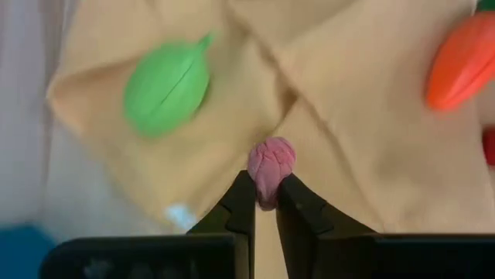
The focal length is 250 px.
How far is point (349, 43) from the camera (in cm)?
19.1
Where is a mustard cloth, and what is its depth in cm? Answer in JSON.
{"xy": [363, 139], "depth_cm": 18.6}
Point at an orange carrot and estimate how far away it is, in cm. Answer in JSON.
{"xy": [462, 60], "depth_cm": 16.9}
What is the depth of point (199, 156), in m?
0.19
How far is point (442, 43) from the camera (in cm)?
18.9
